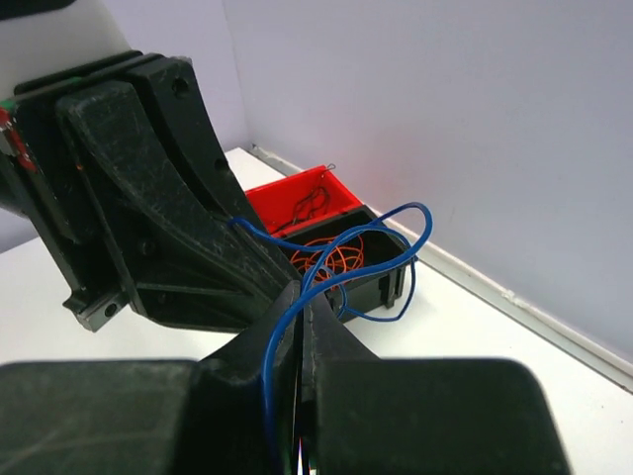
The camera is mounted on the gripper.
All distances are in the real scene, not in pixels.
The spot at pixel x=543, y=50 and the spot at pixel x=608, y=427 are 363 millimetres apart.
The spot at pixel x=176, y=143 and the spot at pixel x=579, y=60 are 357 millimetres apart.
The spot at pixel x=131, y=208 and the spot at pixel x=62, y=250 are 31 millimetres apart.
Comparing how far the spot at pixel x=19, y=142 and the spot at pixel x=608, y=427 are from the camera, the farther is the spot at pixel x=608, y=427.
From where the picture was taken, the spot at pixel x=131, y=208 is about 143 millimetres away.
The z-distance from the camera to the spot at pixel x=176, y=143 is 140 millimetres.
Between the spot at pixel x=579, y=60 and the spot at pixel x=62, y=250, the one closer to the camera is the spot at pixel x=62, y=250.
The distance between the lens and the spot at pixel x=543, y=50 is 350 millimetres.
